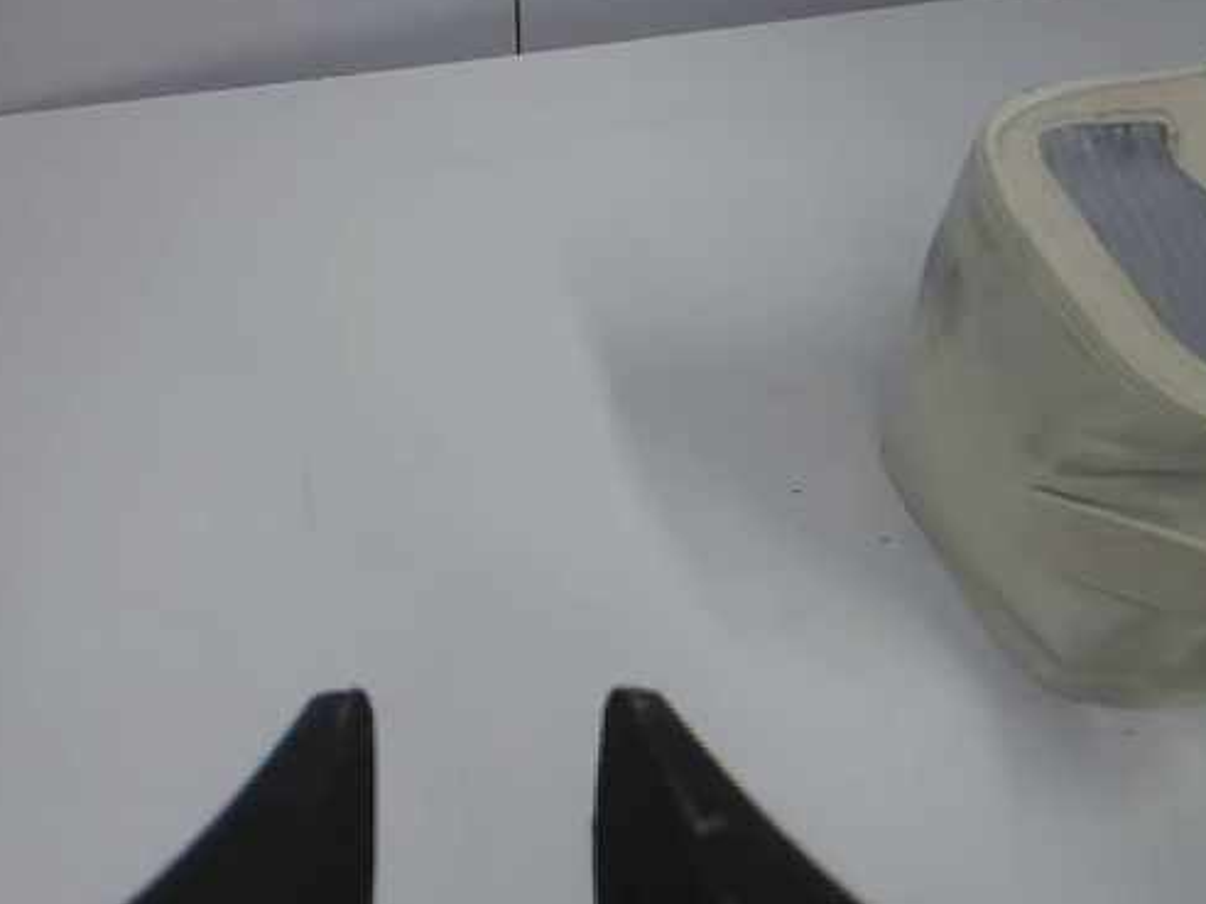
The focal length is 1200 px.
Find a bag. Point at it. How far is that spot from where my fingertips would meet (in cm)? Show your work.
Where the fingertips would meet: at (481, 808), depth ≈ 12.0 cm
Bag: at (1079, 395), depth ≈ 32.7 cm
Forward = object depth - fingertip depth = 32.7 - 12.0 = 20.7 cm
Right of the fingertips ≈ 16.6 cm
Down from the fingertips ≈ -5.1 cm
Straight-line distance = √(forward² + right² + down²) = √(20.7² + 16.6² + (-5.1)²) = 27.0 cm
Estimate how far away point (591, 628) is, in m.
0.428
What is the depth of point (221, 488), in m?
0.488
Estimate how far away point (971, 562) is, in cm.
41.3
